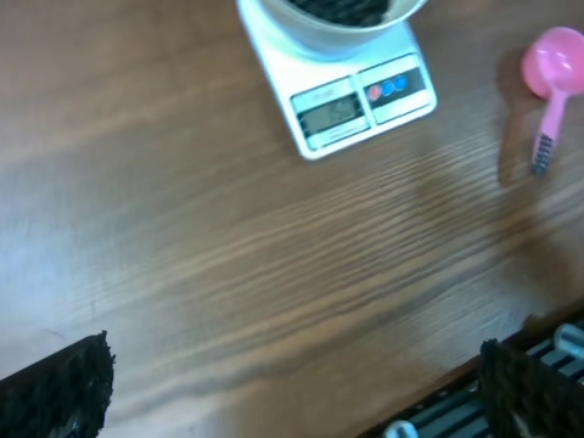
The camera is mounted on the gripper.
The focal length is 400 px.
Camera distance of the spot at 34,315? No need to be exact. 340 mm
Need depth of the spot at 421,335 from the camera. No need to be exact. 393 mm
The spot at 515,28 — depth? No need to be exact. 438 mm
